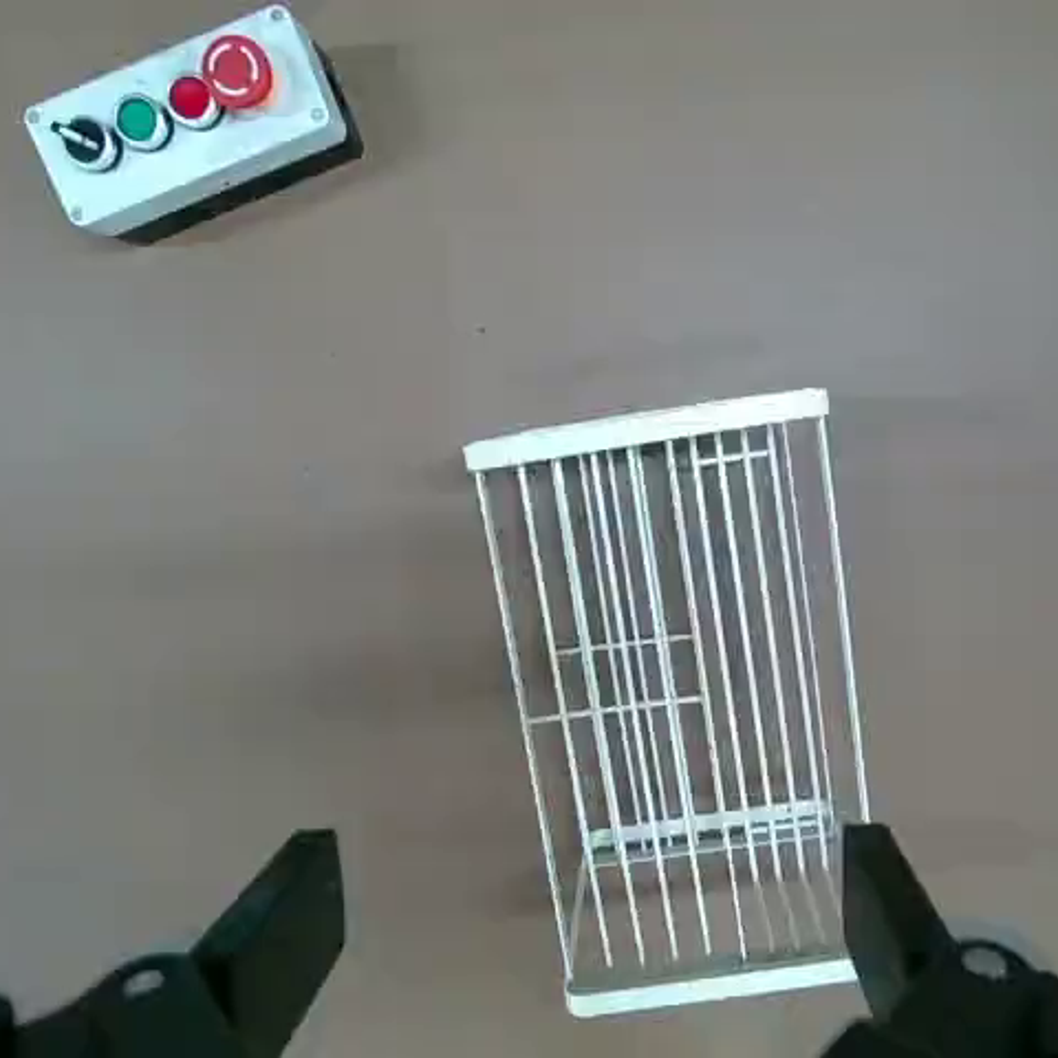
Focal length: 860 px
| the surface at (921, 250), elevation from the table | 0.0 cm |
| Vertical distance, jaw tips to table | 44.2 cm |
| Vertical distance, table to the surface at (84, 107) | 6.7 cm |
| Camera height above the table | 58.8 cm |
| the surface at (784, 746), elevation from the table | 2.3 cm |
